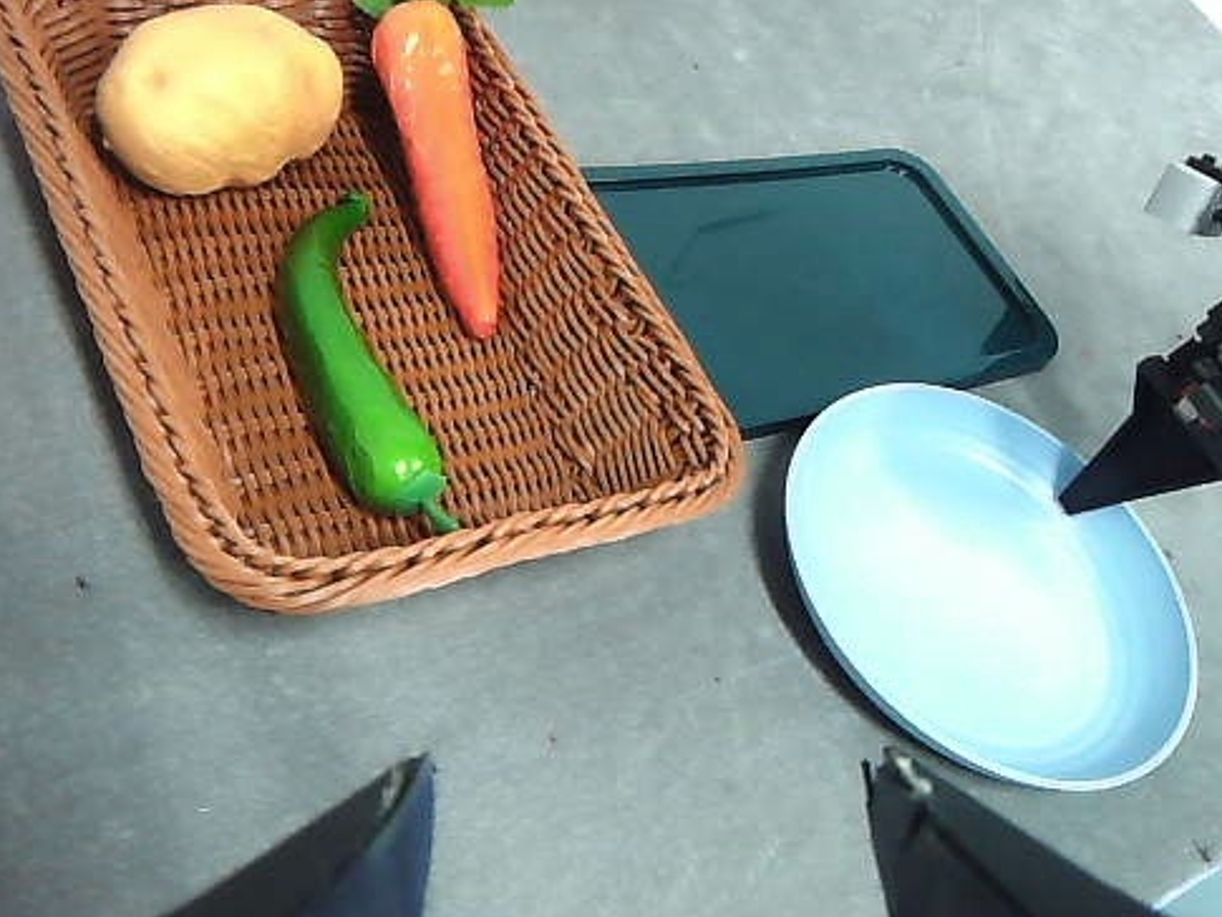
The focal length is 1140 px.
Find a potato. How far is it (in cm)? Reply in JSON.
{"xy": [220, 94], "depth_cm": 40.8}
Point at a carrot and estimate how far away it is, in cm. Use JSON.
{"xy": [447, 154], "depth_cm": 45.1}
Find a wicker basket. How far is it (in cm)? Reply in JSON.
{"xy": [487, 540], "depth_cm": 34.7}
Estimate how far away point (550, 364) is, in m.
0.459
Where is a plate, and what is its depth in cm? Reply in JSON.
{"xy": [966, 608], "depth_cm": 49.8}
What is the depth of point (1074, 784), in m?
0.446
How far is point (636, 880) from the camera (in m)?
0.374
